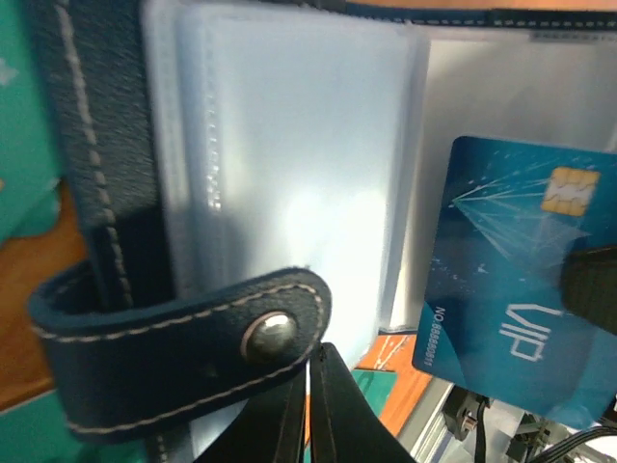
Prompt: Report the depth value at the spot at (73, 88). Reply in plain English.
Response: The depth is 4.8 centimeters.

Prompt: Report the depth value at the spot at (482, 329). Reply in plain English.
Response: The depth is 10.9 centimeters.

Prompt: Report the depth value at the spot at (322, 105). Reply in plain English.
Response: The depth is 7.4 centimeters.

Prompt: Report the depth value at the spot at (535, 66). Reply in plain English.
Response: The depth is 9.5 centimeters.

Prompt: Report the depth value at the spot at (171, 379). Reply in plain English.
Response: The depth is 5.2 centimeters.

